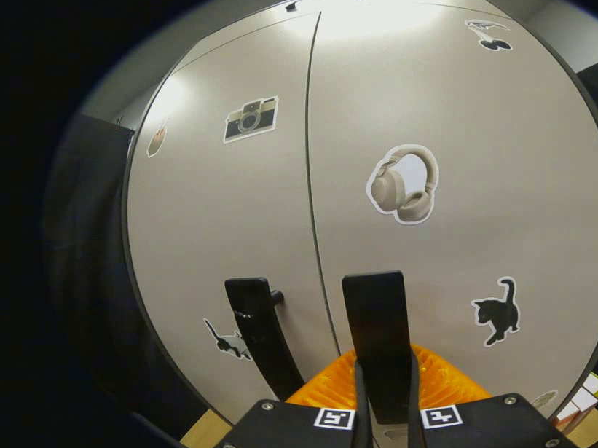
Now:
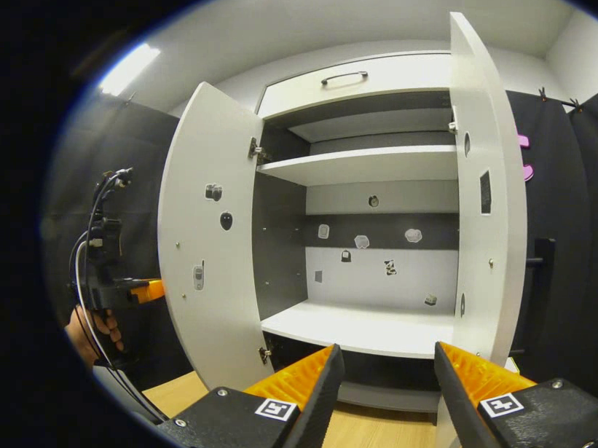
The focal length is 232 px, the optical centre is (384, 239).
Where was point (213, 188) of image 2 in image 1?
out of view
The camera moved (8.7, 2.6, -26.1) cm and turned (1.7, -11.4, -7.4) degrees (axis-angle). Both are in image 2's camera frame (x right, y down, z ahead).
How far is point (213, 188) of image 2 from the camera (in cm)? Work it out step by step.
Same point in image 1: out of view, so can't triangulate
Depth by eye ≈ 34.9 cm
